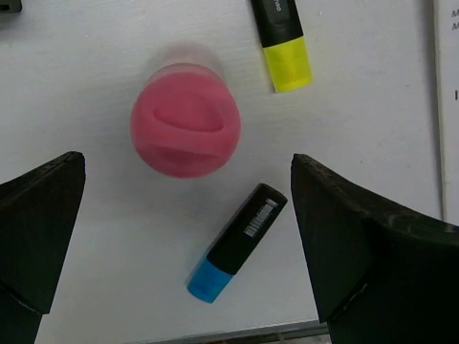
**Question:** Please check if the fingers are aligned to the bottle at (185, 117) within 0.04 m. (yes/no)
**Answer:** Yes

